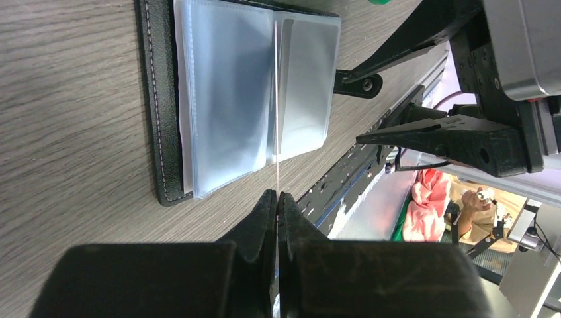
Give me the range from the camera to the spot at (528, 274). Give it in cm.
85.7 cm
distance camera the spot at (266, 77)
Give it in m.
0.168 m
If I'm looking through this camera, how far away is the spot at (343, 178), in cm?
36.2 cm
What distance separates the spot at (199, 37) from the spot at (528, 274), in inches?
45.1 in
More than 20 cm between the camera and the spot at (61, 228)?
No
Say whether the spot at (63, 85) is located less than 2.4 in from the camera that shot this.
No
